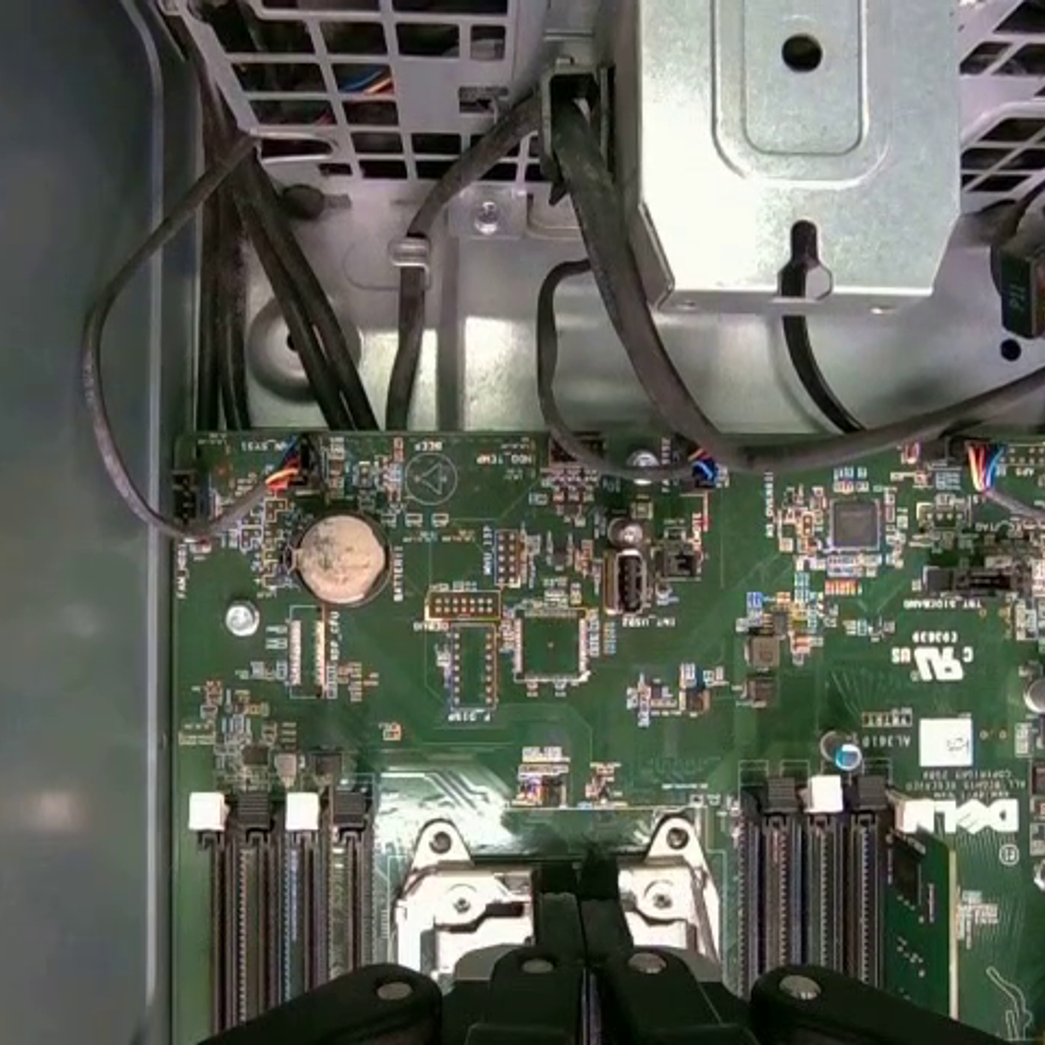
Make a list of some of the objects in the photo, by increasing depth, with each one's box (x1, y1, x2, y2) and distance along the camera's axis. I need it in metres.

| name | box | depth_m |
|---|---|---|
| black cable | [385, 94, 540, 431] | 0.170 |
| black memory slot | [205, 834, 233, 1034] | 0.196 |
| black memory slot | [337, 832, 372, 971] | 0.199 |
| black memory slot | [843, 812, 886, 986] | 0.200 |
| black cable | [536, 261, 694, 481] | 0.200 |
| black memory slot | [803, 816, 843, 969] | 0.202 |
| black memory slot | [762, 814, 803, 973] | 0.202 |
| black memory slot | [738, 814, 764, 997] | 0.202 |
| black cable | [782, 316, 864, 433] | 0.212 |
| black cable | [194, 194, 222, 431] | 0.214 |

